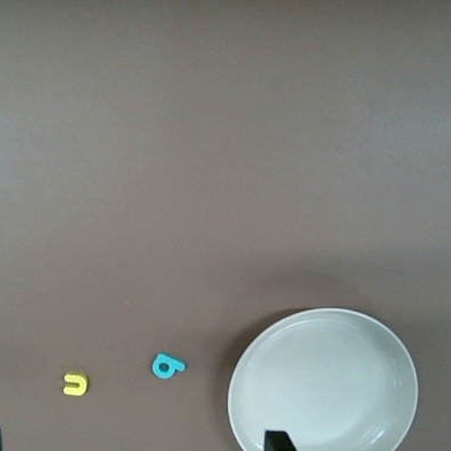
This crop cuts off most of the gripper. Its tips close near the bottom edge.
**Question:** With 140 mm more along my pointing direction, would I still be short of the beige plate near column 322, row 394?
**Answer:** Yes

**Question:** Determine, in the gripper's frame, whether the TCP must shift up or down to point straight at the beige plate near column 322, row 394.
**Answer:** Down

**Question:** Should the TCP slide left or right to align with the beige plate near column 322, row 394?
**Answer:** Right

